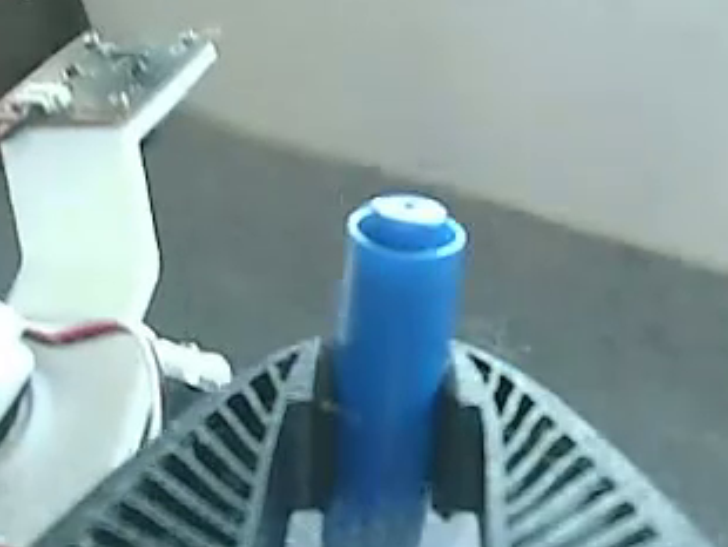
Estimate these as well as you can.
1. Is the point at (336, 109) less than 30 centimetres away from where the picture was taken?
No
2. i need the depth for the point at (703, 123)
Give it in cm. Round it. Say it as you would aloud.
Fifty-four centimetres
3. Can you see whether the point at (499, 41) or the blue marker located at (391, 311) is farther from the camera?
The point at (499, 41)
